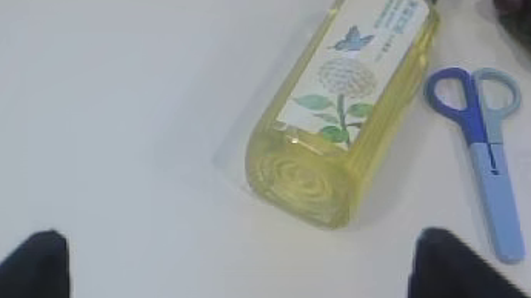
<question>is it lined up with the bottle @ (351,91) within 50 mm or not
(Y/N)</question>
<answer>N</answer>
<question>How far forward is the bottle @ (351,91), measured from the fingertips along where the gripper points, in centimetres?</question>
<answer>24.2</answer>
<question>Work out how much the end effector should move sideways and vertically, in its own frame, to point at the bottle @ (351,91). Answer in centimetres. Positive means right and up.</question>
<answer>(5.8, -6.4)</answer>
